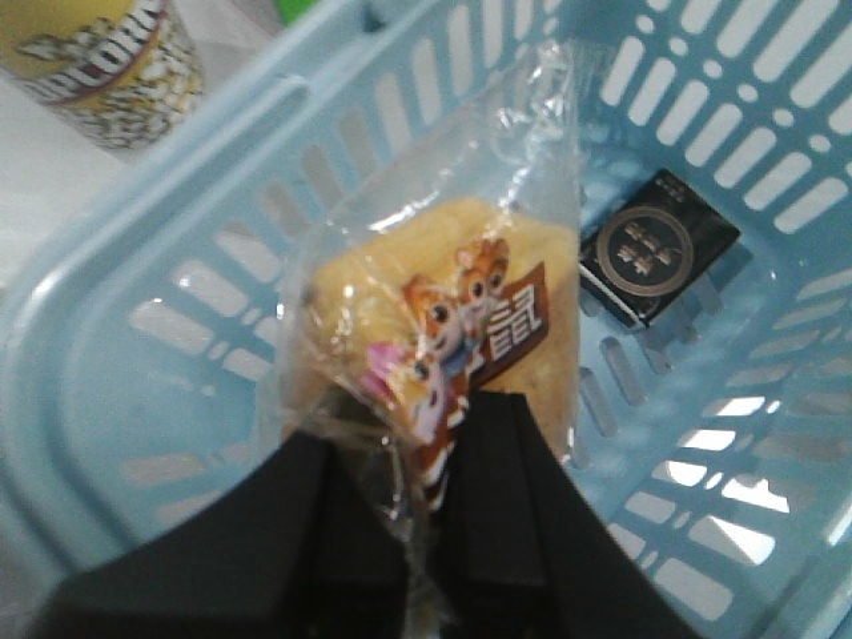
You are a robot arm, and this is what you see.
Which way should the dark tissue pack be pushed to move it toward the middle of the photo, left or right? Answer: Left
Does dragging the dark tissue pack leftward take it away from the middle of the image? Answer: No
